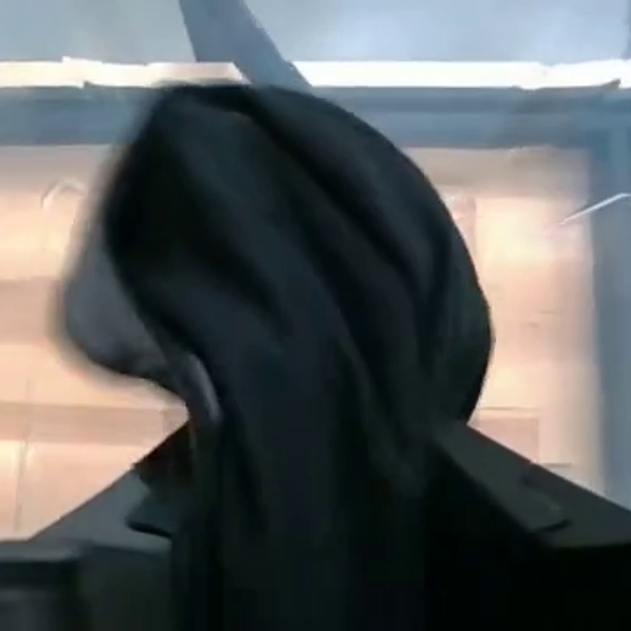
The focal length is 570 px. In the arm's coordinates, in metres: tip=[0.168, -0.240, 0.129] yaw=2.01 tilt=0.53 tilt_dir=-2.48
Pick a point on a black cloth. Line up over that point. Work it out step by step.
Black cloth: pixel (291, 316)
Spot straight below the gripper: (318, 412)
Error right in the image ≈ -0.003 m
Error up in the image ≈ 0.015 m
Image right, in the arm's axes = (cos(yaw), sin(yaw)) = (cos(2.01), sin(2.01)) = (-0.425, 0.905)
Image up, in the arm's axes = (-sin(yaw), cos(yaw)) = (-0.905, -0.425)
Move = error right × image right + error up × image up = -0.003 × (-0.425, 0.905) + 0.015 × (-0.905, -0.425) = (-0.012, -0.009) m
Target = tip + move = (0.168, -0.240) + (-0.012, -0.009) = (0.156, -0.249) m
Length of the move = √((-0.012)² + (-0.009)²) = 0.015 m
Lined up already (within 0.02 m)? 0.015 < 0.02, so yes
